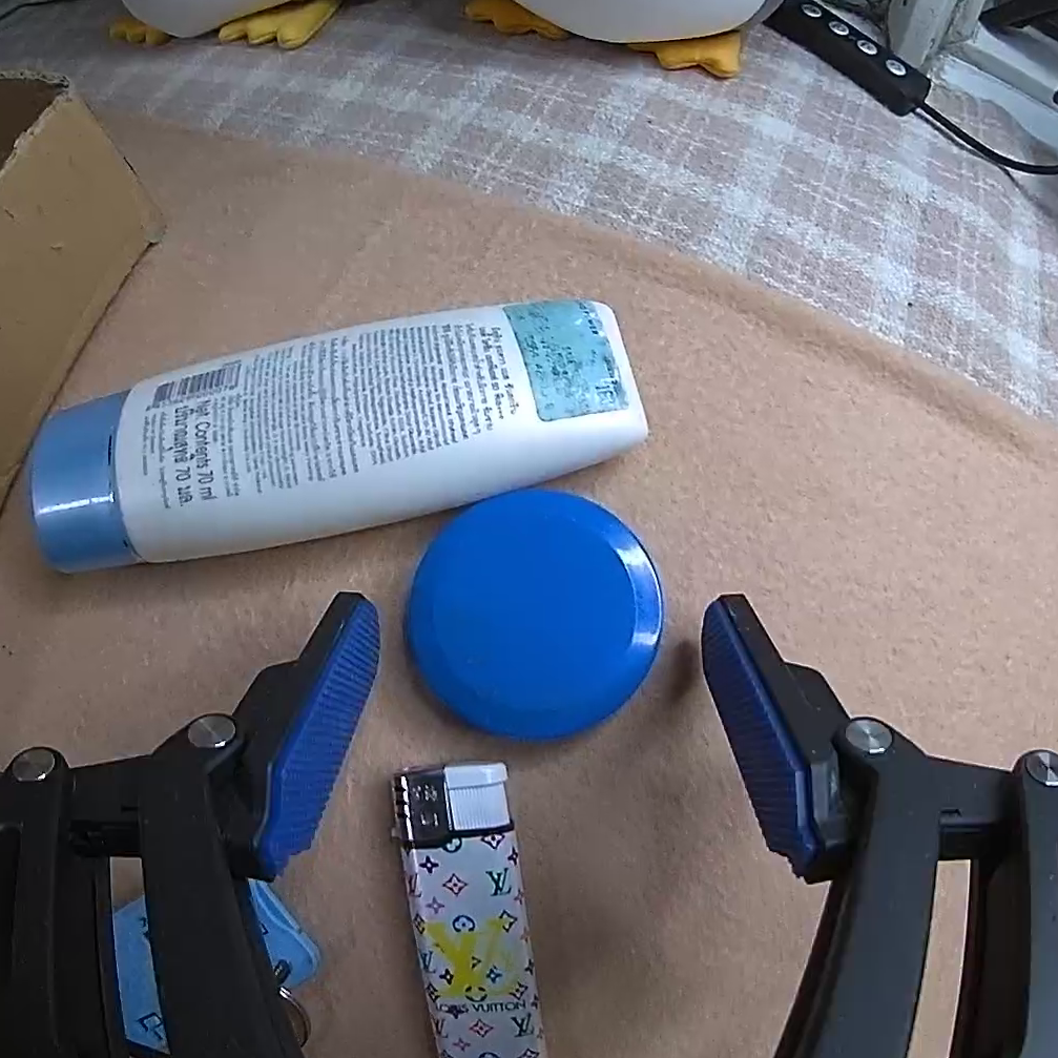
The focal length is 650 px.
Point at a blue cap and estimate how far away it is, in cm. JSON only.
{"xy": [537, 597], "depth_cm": 12.0}
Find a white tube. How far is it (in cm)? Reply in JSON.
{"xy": [386, 421], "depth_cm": 12.4}
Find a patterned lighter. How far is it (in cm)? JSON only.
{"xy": [456, 834], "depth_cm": 10.7}
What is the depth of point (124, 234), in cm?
16.4
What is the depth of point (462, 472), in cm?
12.6
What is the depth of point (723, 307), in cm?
15.8
